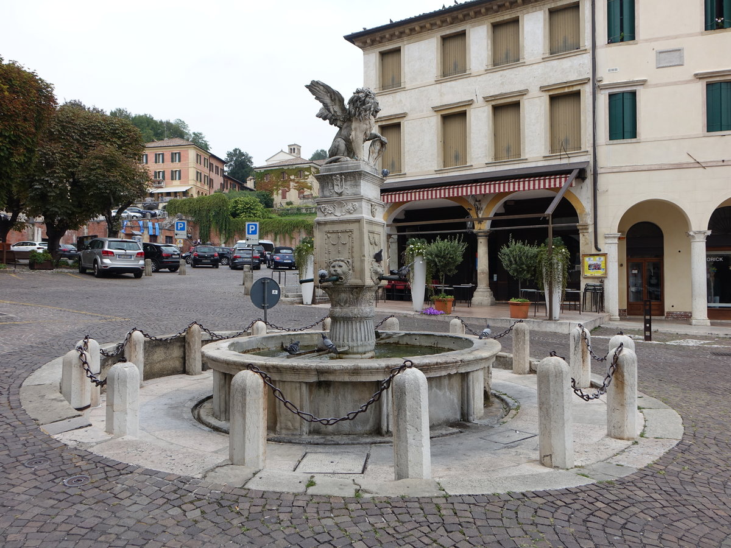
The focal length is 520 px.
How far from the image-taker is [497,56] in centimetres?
1938

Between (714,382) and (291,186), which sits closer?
(714,382)

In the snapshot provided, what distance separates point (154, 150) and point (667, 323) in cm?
6404

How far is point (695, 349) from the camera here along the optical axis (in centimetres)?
1148

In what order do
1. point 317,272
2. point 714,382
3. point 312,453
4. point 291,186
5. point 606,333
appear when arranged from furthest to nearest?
point 291,186 → point 606,333 → point 714,382 → point 317,272 → point 312,453

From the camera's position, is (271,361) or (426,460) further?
(271,361)

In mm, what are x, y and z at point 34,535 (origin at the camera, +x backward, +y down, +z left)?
(-3092, 1544, 1953)

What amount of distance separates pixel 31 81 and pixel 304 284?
15.8 metres

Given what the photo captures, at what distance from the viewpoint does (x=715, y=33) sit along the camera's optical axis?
1616 centimetres

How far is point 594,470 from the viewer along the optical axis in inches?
160

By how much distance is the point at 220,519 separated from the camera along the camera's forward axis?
3.27 m

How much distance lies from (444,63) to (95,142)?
19399 millimetres

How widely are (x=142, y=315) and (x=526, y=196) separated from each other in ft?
45.2

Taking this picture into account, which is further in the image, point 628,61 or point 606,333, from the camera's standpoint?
point 628,61

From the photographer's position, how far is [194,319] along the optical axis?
13.4m

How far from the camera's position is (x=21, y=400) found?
5.84 metres

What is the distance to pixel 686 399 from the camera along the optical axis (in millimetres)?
6727

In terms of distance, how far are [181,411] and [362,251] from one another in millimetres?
2816

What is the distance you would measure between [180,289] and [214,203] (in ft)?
113

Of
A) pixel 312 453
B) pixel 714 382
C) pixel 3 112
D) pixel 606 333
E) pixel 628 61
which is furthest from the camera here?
pixel 3 112

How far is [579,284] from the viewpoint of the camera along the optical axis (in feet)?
61.7

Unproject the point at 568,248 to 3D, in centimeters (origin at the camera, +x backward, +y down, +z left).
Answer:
(-1928, -95, -747)

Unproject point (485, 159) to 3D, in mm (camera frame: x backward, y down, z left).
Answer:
(-19422, -4233, -4436)
